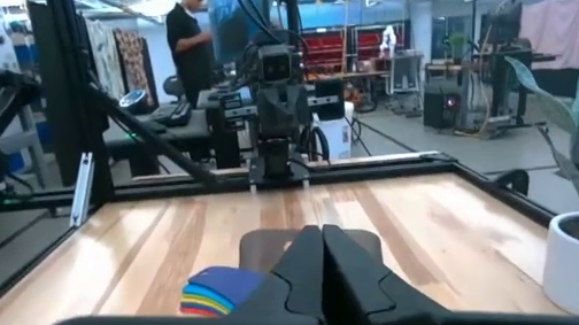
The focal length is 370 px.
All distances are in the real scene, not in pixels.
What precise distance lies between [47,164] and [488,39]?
16.968ft

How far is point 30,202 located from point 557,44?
5.47 metres

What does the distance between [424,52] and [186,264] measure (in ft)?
16.61

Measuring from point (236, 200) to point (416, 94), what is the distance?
15.548 feet

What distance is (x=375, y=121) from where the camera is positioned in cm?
528.1

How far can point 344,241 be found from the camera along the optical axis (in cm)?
9.2

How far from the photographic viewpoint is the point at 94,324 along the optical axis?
0.03 m

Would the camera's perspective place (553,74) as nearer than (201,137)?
No

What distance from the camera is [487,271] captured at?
431 mm

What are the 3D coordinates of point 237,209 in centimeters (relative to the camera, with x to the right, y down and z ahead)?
(-9.5, 8.6, 67.6)

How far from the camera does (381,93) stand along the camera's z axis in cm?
504.5

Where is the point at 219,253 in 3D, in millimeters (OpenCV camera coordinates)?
(-98, 128, 519)

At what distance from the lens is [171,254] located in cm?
52.5

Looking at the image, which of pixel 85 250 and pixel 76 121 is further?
pixel 76 121

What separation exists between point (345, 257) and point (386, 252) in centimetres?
43.7

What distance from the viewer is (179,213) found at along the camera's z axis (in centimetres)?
67.7

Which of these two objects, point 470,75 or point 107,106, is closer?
point 107,106

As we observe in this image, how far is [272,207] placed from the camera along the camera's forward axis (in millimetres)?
670

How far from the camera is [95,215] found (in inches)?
27.37

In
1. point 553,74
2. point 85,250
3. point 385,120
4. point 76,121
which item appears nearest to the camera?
point 85,250

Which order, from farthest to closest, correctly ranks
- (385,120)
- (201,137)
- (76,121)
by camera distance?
1. (385,120)
2. (201,137)
3. (76,121)

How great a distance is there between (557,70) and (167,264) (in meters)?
5.40

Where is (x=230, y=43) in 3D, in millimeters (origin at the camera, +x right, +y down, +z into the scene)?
(-222, -447, 1416)
